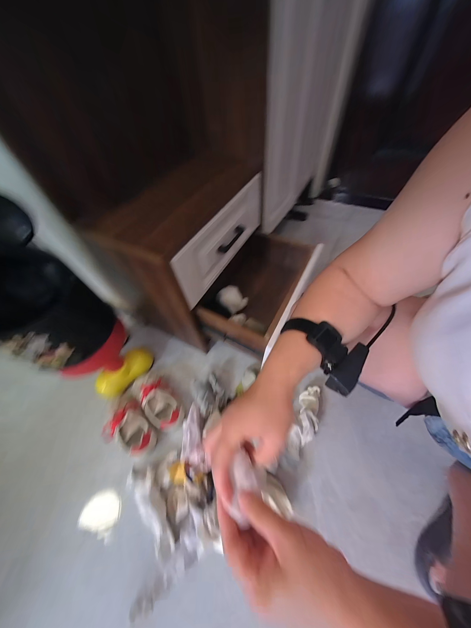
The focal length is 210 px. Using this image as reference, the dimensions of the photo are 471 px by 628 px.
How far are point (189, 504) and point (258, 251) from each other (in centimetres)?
72.2

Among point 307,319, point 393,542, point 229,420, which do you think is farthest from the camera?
point 393,542

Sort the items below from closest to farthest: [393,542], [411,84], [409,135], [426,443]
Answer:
[393,542]
[426,443]
[411,84]
[409,135]

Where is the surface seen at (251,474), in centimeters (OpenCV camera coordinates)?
(1.8, 17.8, 22.9)

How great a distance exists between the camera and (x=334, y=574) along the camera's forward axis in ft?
0.58

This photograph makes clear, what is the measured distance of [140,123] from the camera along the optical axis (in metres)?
0.51

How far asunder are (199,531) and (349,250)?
0.60 metres

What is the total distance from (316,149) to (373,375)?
1.26 m

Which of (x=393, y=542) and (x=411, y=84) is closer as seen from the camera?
(x=393, y=542)

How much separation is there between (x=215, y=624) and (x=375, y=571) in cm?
35.5

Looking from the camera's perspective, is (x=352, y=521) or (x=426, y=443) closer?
(x=352, y=521)

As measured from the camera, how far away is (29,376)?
2.304 feet

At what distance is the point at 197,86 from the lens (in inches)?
16.42

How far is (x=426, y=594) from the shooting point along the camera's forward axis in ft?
1.34

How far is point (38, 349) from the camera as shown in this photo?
0.43 metres

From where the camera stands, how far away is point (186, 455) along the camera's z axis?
480 mm

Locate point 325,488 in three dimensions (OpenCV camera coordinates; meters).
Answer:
(0.226, 0.436, 0.517)

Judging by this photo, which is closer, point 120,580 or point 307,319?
point 307,319

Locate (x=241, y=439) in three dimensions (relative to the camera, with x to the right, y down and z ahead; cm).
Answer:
(0.6, 13.7, 22.6)

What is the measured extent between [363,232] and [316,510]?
1134 millimetres

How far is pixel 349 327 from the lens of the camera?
26.9 centimetres

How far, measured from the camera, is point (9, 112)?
37.2cm

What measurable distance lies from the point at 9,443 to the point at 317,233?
1.44 m
